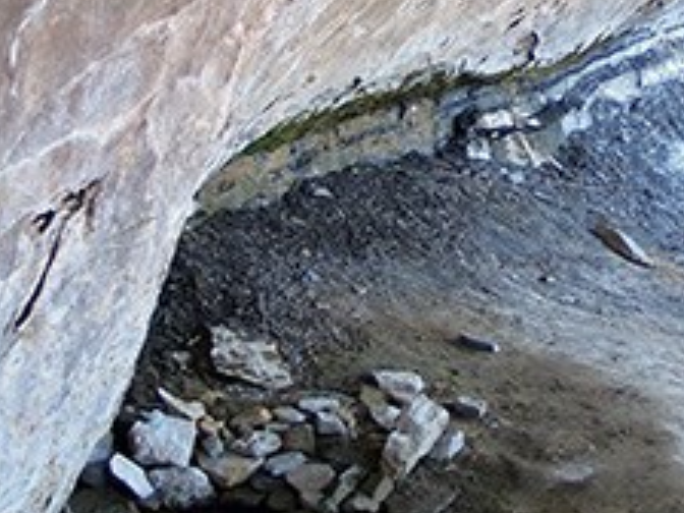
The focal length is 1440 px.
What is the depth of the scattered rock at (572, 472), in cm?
412.9
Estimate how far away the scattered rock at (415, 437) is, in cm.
423.0
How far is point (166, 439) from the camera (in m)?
4.070
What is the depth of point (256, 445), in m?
4.195
